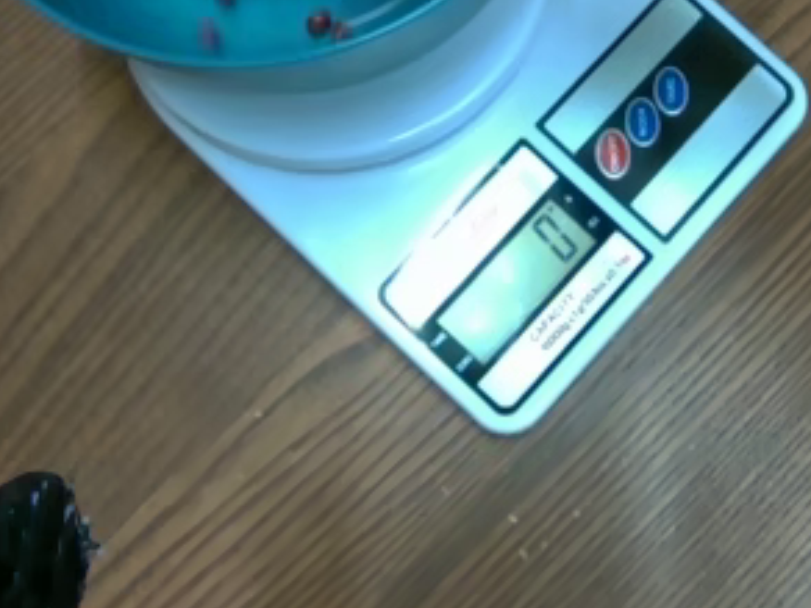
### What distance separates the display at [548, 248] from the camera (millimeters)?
280

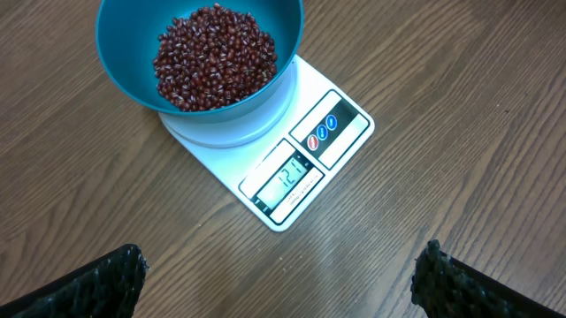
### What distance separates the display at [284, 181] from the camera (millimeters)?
278

